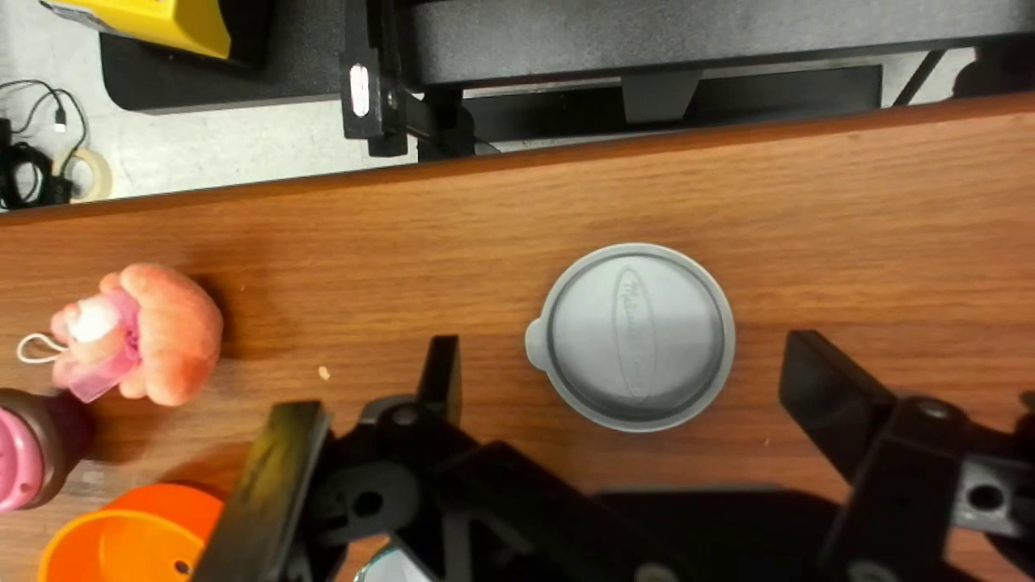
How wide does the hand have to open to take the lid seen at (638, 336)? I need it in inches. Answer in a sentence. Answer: Measured across, the lid seen at (638, 336) comes to 2.6in.
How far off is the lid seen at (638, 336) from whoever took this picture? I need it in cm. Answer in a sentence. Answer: The lid seen at (638, 336) has a depth from the camera of 20.4cm.
